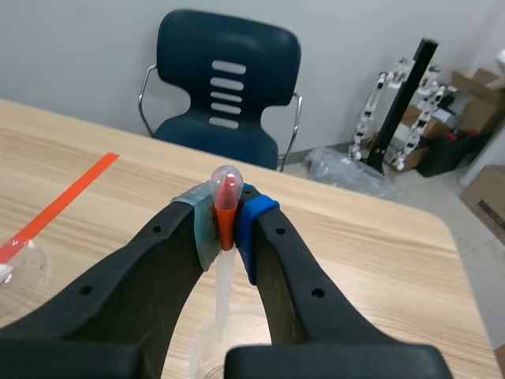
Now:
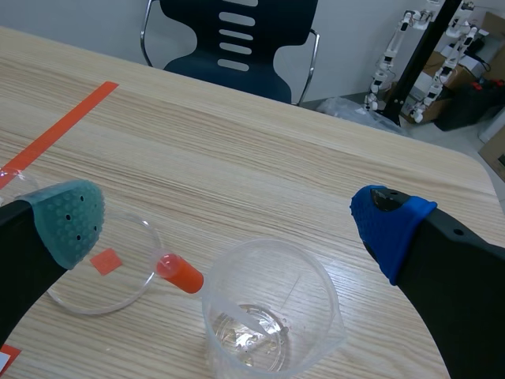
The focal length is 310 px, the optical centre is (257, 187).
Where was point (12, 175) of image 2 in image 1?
[22, 244]
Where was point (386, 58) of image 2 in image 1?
[366, 113]
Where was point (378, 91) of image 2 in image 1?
[361, 141]
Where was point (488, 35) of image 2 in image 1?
[457, 91]
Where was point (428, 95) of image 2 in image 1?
[407, 145]
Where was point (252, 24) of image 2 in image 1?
[241, 87]
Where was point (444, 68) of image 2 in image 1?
[419, 121]
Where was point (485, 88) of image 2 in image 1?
[459, 138]
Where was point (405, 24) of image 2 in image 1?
[380, 84]
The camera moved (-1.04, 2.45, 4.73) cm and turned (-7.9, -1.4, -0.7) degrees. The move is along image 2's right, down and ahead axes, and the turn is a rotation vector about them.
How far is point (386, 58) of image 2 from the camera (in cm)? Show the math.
Match in image 1: (366, 113)
Lens distortion: small
With the camera's turn undone = (366, 113) rotated by (7.9, 1.4, 0.7) degrees = (381, 67)
Disparity in y = 67 - 58 = 9 px, too small to triangulate
Depth by eye ≈ 146.5 cm
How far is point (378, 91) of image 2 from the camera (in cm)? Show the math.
Match in image 1: (361, 141)
Lens distortion: small
With the camera's turn undone = (361, 141) rotated by (7.9, 1.4, 0.7) degrees = (374, 97)
Disparity in y = 97 - 91 = 6 px, too small to triangulate
Depth by eye ≈ 155.7 cm
